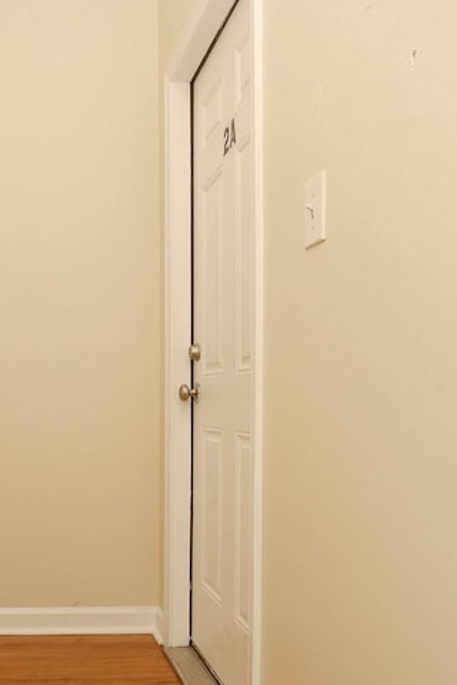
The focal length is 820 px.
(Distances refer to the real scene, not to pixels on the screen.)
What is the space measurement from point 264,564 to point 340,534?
448mm

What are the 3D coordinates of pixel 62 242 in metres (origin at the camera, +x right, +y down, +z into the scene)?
(-0.63, -0.38, 3.06)

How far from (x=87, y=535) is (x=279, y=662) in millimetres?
1492

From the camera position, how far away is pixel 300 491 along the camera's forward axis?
156cm

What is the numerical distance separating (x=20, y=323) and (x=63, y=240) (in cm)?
35

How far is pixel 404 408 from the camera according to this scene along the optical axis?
1.15 m

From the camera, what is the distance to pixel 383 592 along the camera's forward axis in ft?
3.95

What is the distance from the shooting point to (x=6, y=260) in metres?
3.00

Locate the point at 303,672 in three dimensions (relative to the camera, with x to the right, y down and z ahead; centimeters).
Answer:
(14, 62, 152)

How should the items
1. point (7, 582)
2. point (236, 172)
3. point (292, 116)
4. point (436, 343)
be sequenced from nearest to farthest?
point (436, 343)
point (292, 116)
point (236, 172)
point (7, 582)

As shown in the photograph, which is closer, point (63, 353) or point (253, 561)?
point (253, 561)

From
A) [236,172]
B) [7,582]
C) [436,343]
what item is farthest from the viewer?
[7,582]

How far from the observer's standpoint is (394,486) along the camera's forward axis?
46.4 inches

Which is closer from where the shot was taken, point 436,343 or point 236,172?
point 436,343

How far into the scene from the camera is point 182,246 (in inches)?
114

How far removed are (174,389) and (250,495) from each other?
3.15ft

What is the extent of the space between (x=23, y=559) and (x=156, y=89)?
6.11 feet

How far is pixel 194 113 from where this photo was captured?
2.91m

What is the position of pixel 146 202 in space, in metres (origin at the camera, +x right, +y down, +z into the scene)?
(-0.32, -0.54, 3.15)

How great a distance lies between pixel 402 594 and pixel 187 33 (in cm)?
201

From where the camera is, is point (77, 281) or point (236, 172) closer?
point (236, 172)

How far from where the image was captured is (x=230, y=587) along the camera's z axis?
233 centimetres

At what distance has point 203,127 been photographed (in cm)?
277
